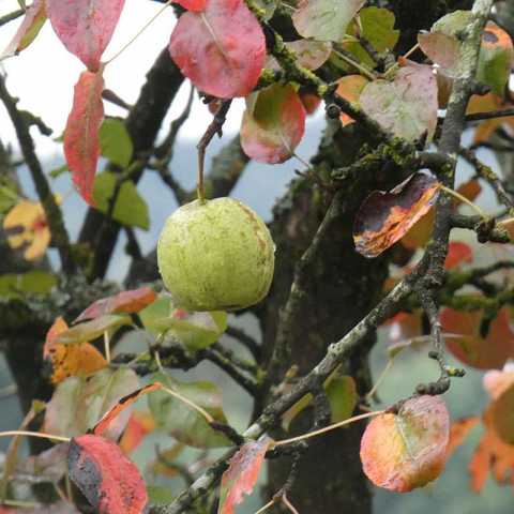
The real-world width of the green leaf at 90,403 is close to 4 cm.
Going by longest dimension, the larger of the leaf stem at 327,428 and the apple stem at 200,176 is the leaf stem.
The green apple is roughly 5 cm across.
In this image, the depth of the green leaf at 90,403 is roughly 60 cm.
